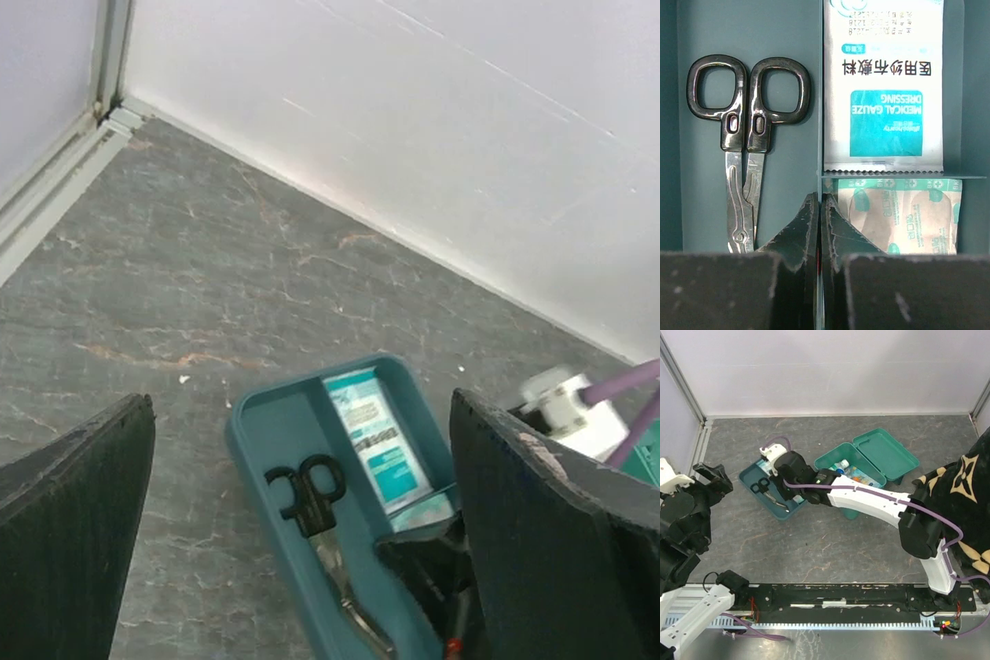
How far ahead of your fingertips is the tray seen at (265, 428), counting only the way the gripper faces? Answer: roughly 4.8 inches
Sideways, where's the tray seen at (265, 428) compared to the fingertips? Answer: left by 1.0 inches
